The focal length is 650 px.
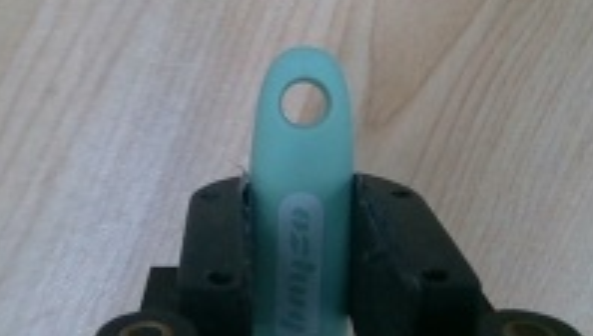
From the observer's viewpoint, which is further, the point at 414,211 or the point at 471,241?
the point at 471,241

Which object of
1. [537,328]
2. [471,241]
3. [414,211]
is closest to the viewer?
[537,328]

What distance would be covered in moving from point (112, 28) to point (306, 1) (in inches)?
1.66

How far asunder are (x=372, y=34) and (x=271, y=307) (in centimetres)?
6.5

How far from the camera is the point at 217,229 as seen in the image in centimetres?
9.0

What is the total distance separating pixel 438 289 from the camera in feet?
0.253

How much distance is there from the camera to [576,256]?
0.466 feet

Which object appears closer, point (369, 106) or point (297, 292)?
point (297, 292)

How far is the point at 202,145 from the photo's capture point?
0.451 feet

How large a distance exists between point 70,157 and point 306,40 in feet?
0.185

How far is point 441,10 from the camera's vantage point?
0.143m

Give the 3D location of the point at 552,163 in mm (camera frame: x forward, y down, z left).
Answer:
(143, -1, -54)

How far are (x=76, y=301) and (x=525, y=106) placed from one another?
0.341 feet

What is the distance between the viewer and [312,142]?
0.102m

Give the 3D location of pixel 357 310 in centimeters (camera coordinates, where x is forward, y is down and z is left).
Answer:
(10.2, 2.2, -0.9)

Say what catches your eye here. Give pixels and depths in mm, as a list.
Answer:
- teal spatula (303, 226): 104 mm

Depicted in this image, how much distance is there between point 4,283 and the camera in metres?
0.132

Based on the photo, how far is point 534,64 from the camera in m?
0.144
